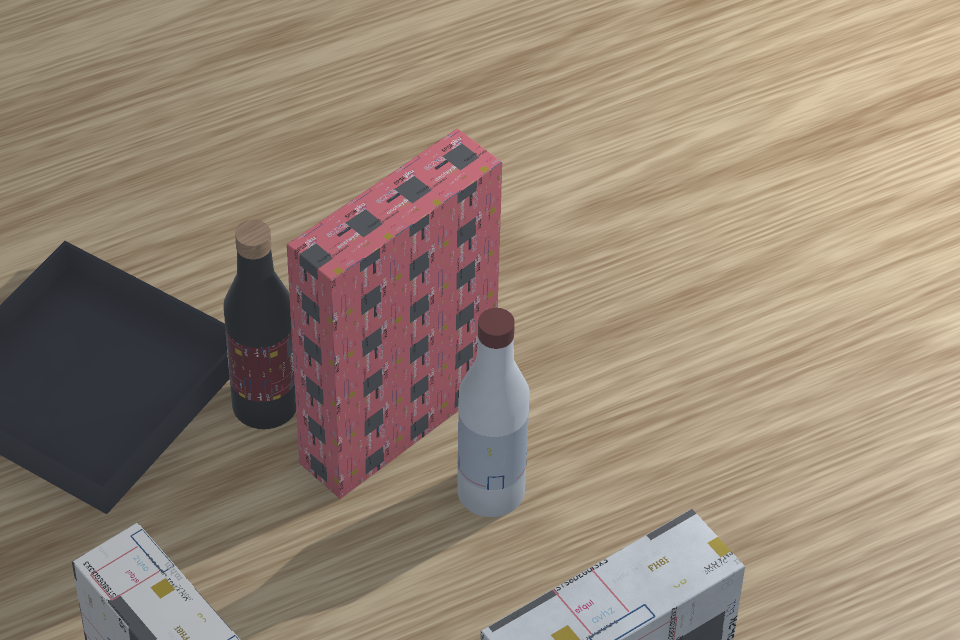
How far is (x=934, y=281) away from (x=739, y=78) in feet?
1.04

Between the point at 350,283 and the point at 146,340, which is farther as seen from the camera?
the point at 146,340

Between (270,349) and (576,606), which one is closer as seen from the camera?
(576,606)

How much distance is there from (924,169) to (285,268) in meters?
0.64

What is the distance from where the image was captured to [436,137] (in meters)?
2.66

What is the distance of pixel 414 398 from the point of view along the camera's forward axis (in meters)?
2.37

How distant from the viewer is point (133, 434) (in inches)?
95.06

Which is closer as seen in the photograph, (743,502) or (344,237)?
(344,237)

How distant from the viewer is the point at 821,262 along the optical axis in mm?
2565

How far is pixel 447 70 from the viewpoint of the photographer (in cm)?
272.4

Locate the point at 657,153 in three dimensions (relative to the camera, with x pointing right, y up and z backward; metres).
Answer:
(0.175, 0.164, -2.654)

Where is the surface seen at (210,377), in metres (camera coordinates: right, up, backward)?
(-0.242, -0.052, -2.424)

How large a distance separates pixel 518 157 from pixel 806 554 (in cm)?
53.3

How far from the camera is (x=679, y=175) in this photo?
2.63 meters

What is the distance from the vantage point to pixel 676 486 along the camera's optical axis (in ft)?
7.84

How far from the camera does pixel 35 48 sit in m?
2.73

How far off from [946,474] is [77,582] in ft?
2.60
